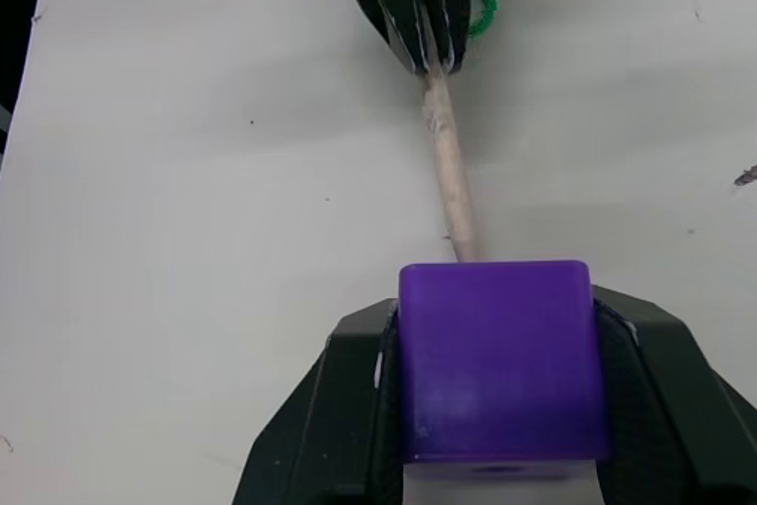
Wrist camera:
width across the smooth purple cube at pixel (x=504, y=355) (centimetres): 2.7
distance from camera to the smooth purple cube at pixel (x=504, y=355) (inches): 3.1
